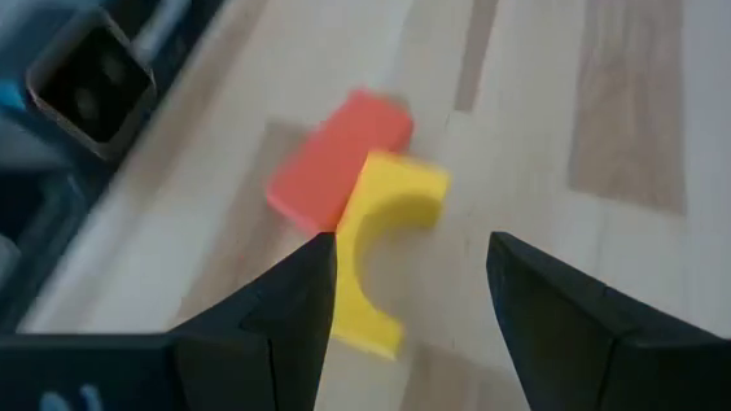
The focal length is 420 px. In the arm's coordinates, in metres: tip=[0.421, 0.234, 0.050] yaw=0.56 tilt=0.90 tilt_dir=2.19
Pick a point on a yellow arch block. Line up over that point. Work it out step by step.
Yellow arch block: pixel (388, 222)
Going straight down, the gripper lands at: (411, 301)
Gap right in the picture ≈ -0.007 m
Gap up in the picture ≈ 0.026 m
Picture right, in the arm's axes = (cos(yaw), sin(yaw)) = (cos(0.56), sin(0.56)) = (0.847, 0.531)
Picture up, in the arm's axes = (-sin(yaw), cos(yaw)) = (-0.531, 0.847)
Move = gap right × picture right + gap up × picture up = -0.007 × (0.847, 0.531) + 0.026 × (-0.531, 0.847) = (-0.020, 0.018) m
Target = tip + move = (0.421, 0.234) + (-0.020, 0.018) = (0.401, 0.252) m
Length of the move = √((-0.020)² + 0.018²) = 0.027 m
Lined up to begin with (within 0.02 m)? 0.027 ≥ 0.02, so no
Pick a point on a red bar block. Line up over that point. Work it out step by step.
Red bar block: pixel (336, 158)
Going straight down, the gripper lands at: (411, 301)
Gap right in the picture ≈ -0.027 m
Gap up in the picture ≈ 0.050 m
Picture right, in the arm's axes = (cos(yaw), sin(yaw)) = (cos(0.56), sin(0.56)) = (0.847, 0.531)
Picture up, in the arm's axes = (-sin(yaw), cos(yaw)) = (-0.531, 0.847)
Move = gap right × picture right + gap up × picture up = -0.027 × (0.847, 0.531) + 0.050 × (-0.531, 0.847) = (-0.049, 0.028) m
Target = tip + move = (0.421, 0.234) + (-0.049, 0.028) = (0.372, 0.262) m
Length of the move = √((-0.049)² + 0.028²) = 0.056 m
Lined up to begin with (within 0.02 m)? 0.056 ≥ 0.02, so no
